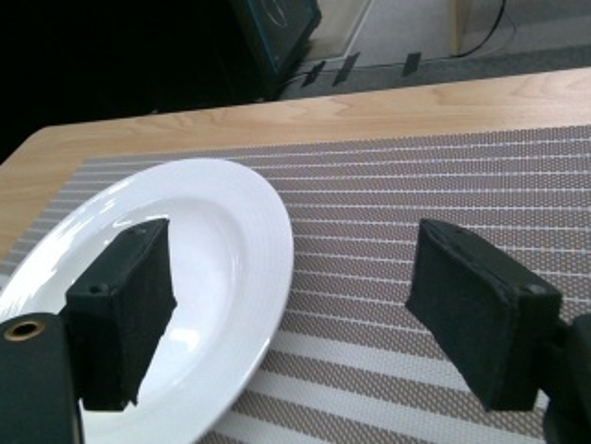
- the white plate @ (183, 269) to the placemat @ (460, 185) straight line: 17.7 centimetres
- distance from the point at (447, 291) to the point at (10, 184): 51.7 centimetres
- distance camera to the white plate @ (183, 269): 25.8 centimetres
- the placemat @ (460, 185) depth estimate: 24.0 centimetres
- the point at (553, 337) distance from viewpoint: 7.2 centimetres
